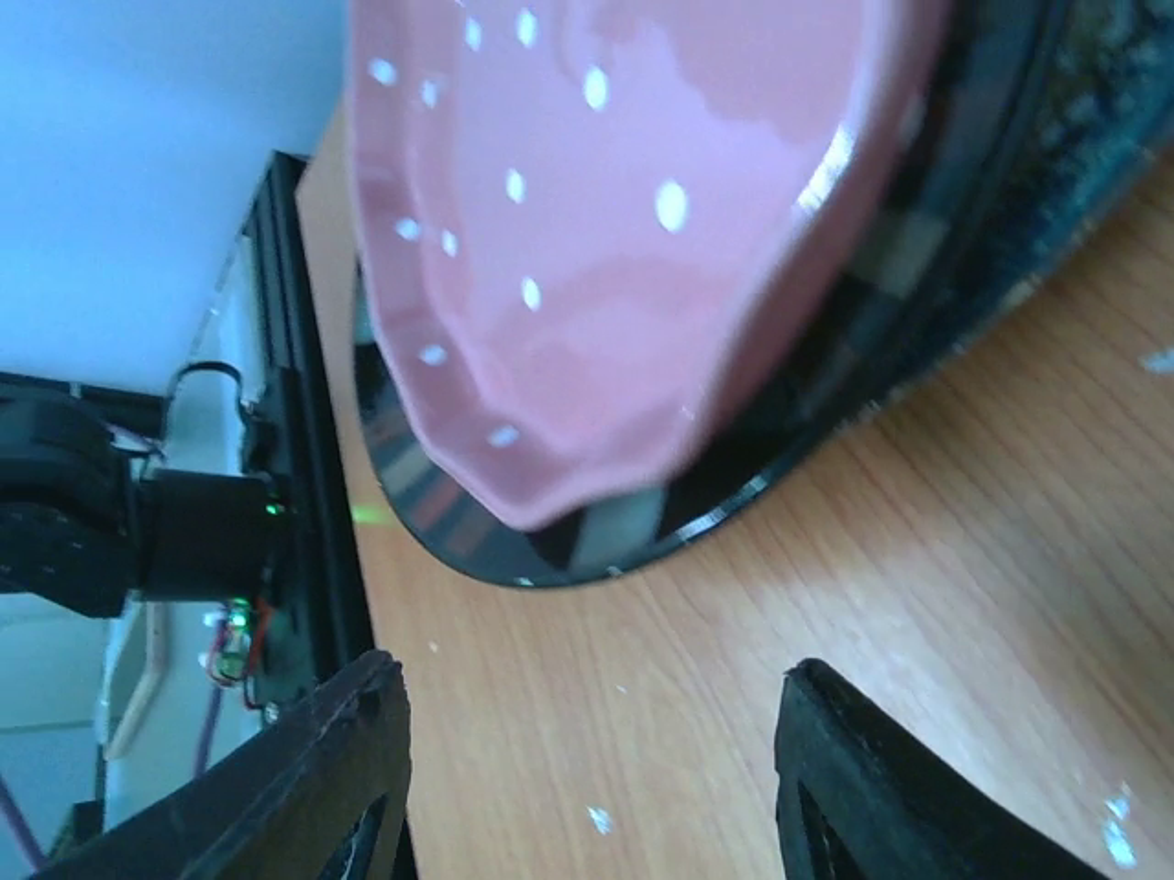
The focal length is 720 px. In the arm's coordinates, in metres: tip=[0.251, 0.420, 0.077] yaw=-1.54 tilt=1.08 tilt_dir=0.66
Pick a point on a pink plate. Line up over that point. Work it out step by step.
Pink plate: at (617, 197)
Going straight down, the gripper lands at: (853, 672)
Offset right in the image ≈ -0.006 m
Offset up in the image ≈ 0.085 m
Image right, in the arm's axes = (cos(yaw), sin(yaw)) = (cos(-1.54), sin(-1.54)) = (0.031, -1.000)
Image up, in the arm's axes = (-sin(yaw), cos(yaw)) = (1.000, 0.031)
Move = offset right × image right + offset up × image up = -0.006 × (0.031, -1.000) + 0.085 × (1.000, 0.031) = (0.085, 0.009) m
Goal = tip + move = (0.251, 0.420) + (0.085, 0.009) = (0.336, 0.429) m
Distance to move = √(0.085² + 0.009²) = 0.085 m
Lined up before the move (within 0.02 m)? 0.085 ≥ 0.02, so no
